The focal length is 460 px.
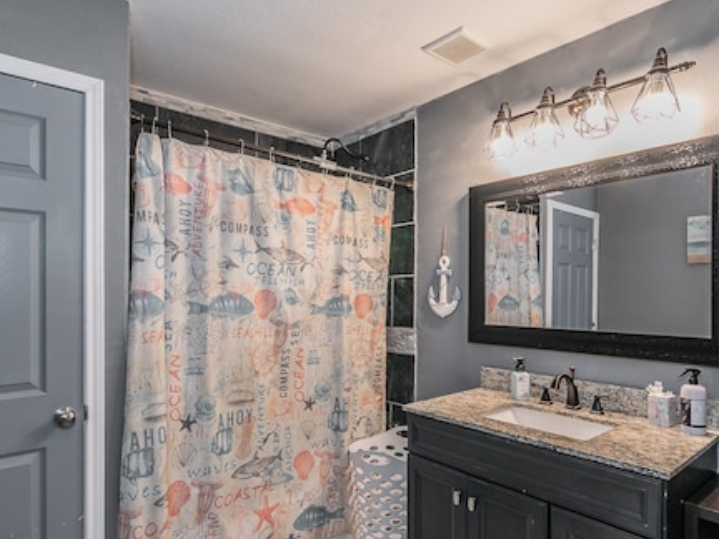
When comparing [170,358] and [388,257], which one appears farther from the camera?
[388,257]

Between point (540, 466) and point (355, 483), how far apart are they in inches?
38.9

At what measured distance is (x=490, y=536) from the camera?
1546 millimetres

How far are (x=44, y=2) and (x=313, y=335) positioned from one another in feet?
5.29

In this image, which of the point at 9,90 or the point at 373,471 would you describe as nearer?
the point at 9,90

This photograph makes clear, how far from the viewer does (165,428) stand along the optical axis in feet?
5.52

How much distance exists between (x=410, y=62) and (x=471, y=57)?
0.26 metres

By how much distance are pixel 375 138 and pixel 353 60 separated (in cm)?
78

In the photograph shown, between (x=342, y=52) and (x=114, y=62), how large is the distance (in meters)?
0.90

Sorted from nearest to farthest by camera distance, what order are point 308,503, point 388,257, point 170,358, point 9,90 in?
point 9,90
point 170,358
point 308,503
point 388,257

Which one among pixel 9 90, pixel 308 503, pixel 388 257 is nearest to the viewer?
pixel 9 90

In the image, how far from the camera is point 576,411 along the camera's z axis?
176 cm

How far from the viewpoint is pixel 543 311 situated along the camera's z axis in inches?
78.8

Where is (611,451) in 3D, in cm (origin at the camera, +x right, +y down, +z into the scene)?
(73, 53, 133)

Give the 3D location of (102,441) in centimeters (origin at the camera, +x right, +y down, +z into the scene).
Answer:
(-88, 59, 151)

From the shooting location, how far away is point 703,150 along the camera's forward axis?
62.7 inches

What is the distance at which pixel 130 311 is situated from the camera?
1.62 metres

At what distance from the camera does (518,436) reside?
1473mm

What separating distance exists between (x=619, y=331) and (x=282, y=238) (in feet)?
4.77

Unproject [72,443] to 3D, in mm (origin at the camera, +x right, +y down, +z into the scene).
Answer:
(-949, 575, 1459)

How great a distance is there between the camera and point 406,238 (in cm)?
263

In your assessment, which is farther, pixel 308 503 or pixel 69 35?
pixel 308 503

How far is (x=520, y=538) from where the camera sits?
1462mm
